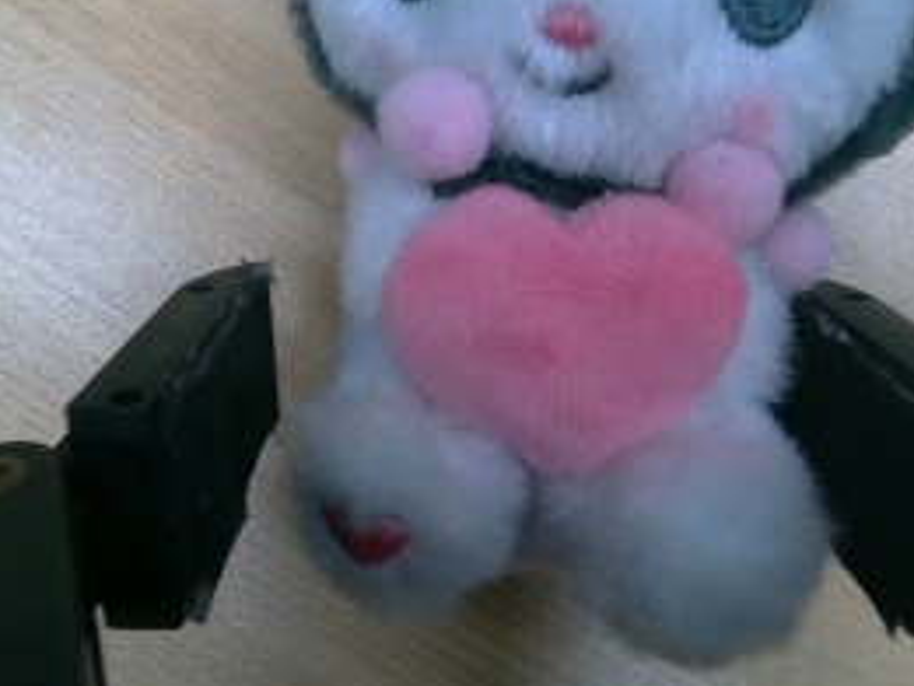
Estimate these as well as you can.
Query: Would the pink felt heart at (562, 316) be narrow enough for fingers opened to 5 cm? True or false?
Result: True.
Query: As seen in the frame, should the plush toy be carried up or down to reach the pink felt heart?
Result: Down.
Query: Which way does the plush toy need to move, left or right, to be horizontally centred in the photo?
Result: Left.
